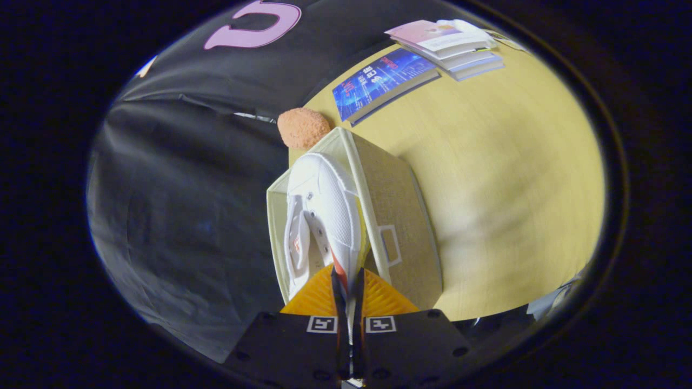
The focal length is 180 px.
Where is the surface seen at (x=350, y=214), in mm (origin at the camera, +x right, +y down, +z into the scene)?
(0, 11, 132)

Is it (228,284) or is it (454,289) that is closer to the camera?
(454,289)

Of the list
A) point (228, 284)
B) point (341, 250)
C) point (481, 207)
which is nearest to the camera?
point (341, 250)

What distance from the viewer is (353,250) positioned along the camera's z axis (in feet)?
0.415

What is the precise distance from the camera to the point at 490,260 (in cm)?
19.6

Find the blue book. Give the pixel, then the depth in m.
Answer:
(381, 81), 0.305 m

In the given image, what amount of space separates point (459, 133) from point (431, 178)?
0.107 m

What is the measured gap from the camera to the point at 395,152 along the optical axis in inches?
12.67

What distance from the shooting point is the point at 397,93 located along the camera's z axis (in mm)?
305

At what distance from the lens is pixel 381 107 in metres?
0.342

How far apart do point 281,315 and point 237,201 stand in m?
0.620

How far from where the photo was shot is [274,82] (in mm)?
503

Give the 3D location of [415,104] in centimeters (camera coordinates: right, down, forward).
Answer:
(13.2, -22.5, 29.0)

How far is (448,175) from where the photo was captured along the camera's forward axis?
0.254 meters

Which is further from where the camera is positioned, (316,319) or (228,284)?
(228,284)

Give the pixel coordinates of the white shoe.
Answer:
(322,216)

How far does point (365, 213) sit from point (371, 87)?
36.1 cm

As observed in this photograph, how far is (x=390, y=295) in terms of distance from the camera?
0.094m

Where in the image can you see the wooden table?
[503, 179]

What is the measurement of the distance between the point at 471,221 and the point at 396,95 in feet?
1.066

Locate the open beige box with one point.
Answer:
[403,216]
